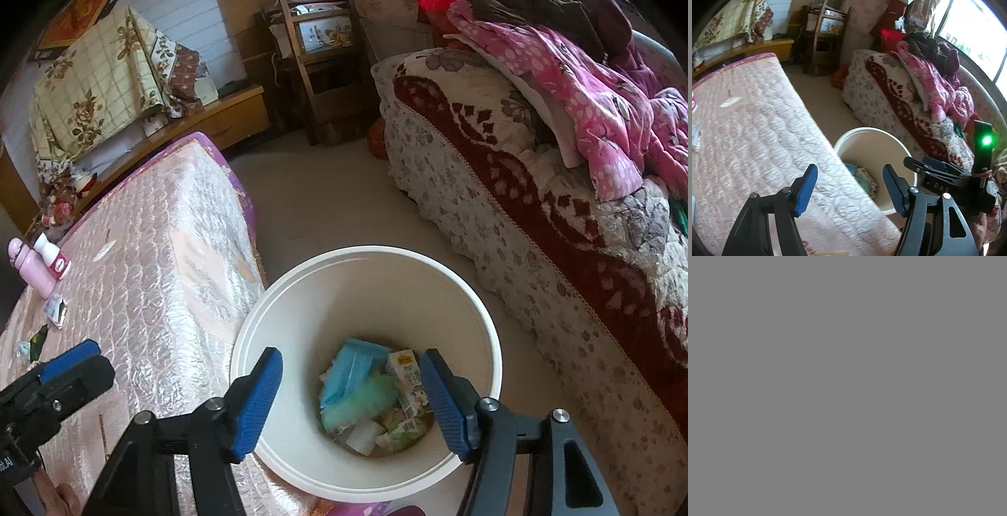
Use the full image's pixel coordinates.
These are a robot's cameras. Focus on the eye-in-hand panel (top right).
[INFO] sensor-to-pink quilted mattress at (751, 118) distance: 7.2 in.
[INFO] nearest pick (point (842, 68), point (862, 88)): Point (862, 88).
[INFO] nearer of point (823, 88) and point (918, 62): Point (918, 62).
[INFO] farthest of point (777, 188) and point (825, 35): Point (825, 35).
